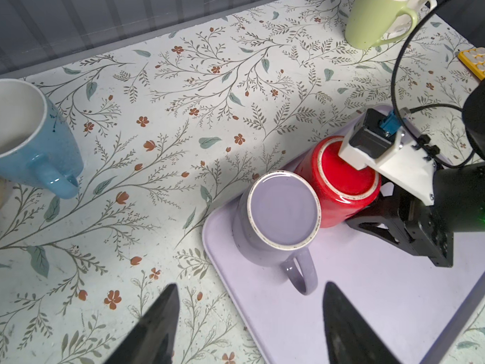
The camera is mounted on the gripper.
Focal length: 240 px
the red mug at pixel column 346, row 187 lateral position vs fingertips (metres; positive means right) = 0.103
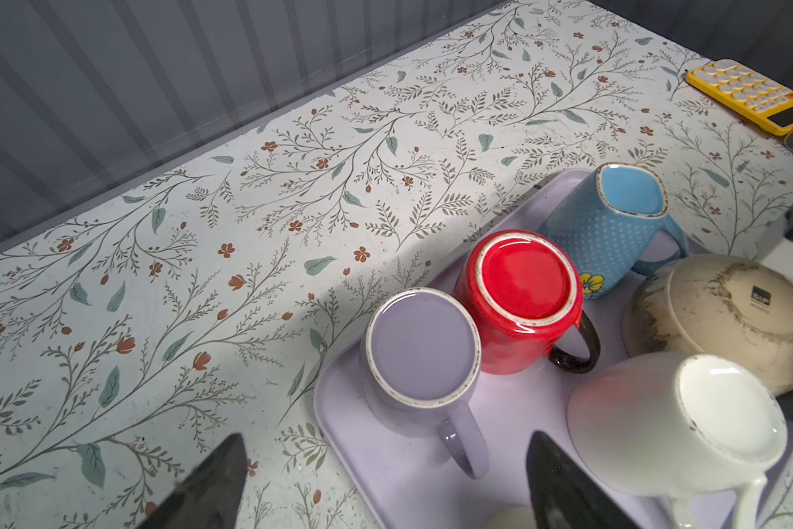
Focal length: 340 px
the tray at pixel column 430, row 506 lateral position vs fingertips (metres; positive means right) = 0.034
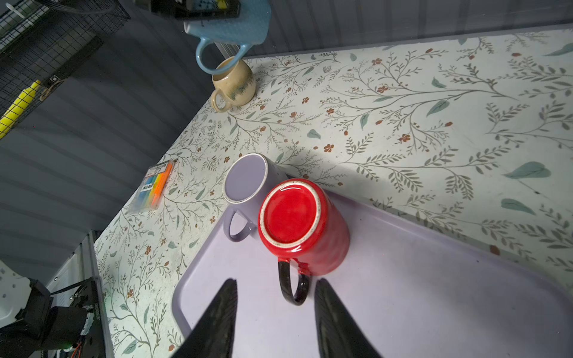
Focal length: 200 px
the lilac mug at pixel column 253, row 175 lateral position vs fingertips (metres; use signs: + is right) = -0.027
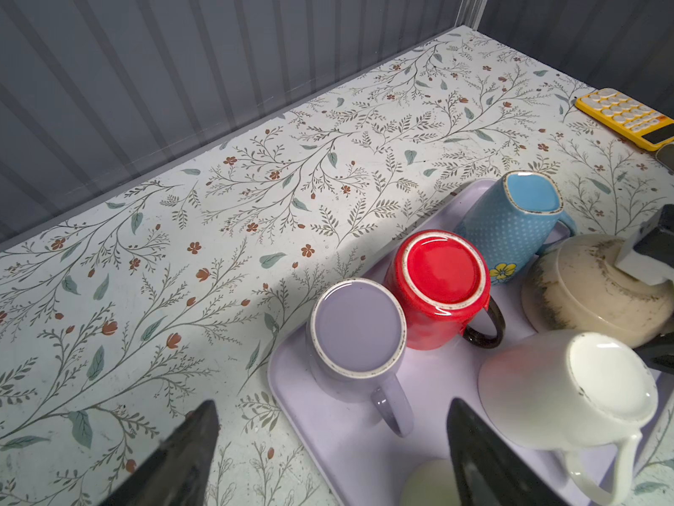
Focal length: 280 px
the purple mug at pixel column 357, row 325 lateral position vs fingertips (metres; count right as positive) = 0.022
